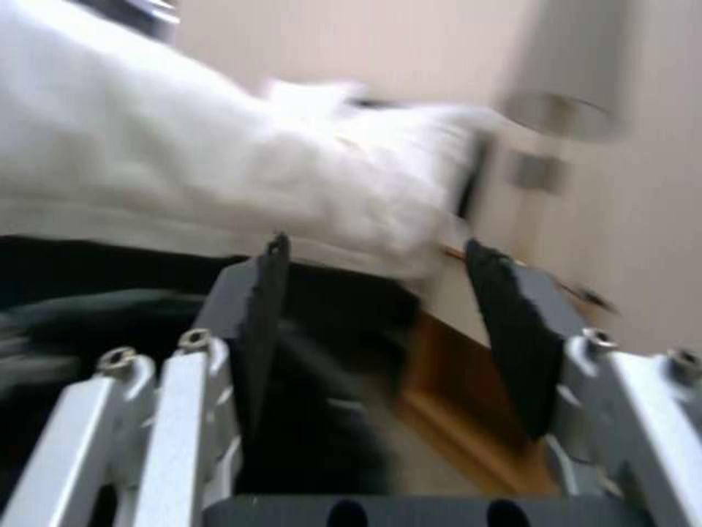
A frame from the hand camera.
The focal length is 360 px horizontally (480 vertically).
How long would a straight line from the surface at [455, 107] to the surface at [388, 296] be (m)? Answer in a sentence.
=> A string stretched from the surface at [455, 107] to the surface at [388, 296] would measure 0.678 m.
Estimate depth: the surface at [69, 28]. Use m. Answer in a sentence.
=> The camera is separated from the surface at [69, 28] by 0.456 m.
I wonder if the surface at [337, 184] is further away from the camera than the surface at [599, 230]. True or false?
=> False.
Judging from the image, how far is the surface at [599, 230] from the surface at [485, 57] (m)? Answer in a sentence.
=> Measured in 3D, the distance from the surface at [599, 230] to the surface at [485, 57] is 0.703 m.
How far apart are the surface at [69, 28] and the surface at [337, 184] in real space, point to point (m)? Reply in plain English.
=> Straight-line distance, the surface at [69, 28] to the surface at [337, 184]: 0.496 m.
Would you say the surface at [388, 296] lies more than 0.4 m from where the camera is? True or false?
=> True.
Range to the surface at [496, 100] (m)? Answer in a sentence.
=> From the viewpoint of this photo, the surface at [496, 100] is 1.426 m away.
